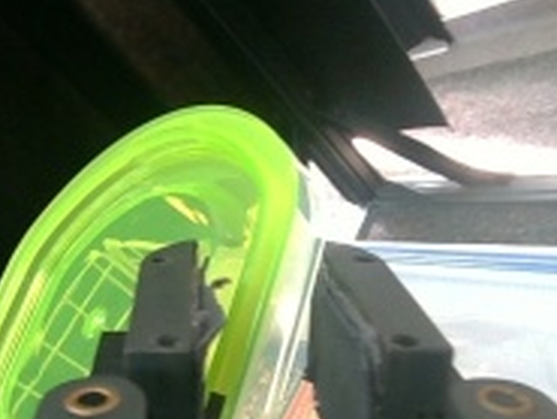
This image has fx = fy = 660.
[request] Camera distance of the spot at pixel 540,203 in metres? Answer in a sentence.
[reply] The spot at pixel 540,203 is at a depth of 1.29 m.
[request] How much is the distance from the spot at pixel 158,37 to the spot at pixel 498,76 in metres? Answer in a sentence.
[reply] The 3D distance between the spot at pixel 158,37 and the spot at pixel 498,76 comes to 0.81 m.
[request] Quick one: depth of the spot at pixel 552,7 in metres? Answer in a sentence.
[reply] The camera is separated from the spot at pixel 552,7 by 1.65 m.
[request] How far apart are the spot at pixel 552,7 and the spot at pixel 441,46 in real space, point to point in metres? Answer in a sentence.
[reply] The straight-line distance between the spot at pixel 552,7 and the spot at pixel 441,46 is 0.28 m.
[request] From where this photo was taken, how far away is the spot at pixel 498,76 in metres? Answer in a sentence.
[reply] The depth of the spot at pixel 498,76 is 1.63 m.
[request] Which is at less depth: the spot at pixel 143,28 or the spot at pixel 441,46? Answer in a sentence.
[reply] In this photo, of the spot at pixel 143,28 and the spot at pixel 441,46, the one closer to the camera is the spot at pixel 143,28.
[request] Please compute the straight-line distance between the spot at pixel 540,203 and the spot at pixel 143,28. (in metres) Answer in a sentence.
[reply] The Euclidean distance from the spot at pixel 540,203 to the spot at pixel 143,28 measures 0.85 m.
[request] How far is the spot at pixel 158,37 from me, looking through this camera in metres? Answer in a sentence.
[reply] The spot at pixel 158,37 appears at a camera distance of 1.38 m.
